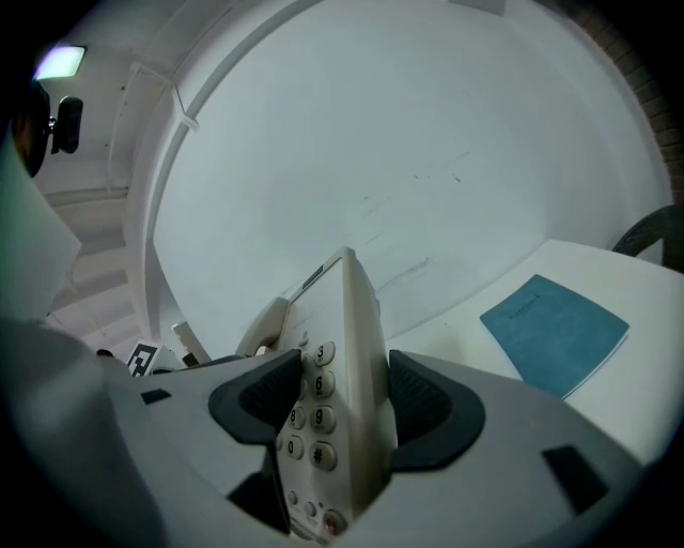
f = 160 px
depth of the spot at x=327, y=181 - 38.0 centimeters.
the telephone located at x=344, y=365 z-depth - 7.9 centimeters.
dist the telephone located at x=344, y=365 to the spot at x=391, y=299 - 34.9 centimeters.
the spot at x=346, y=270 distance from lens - 12.1 centimeters.
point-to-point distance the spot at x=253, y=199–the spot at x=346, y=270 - 50.8 centimeters.
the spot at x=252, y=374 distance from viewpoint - 5.8 centimeters.
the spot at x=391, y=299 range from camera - 40.4 centimeters.
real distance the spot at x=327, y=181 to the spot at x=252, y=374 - 42.5 centimeters.
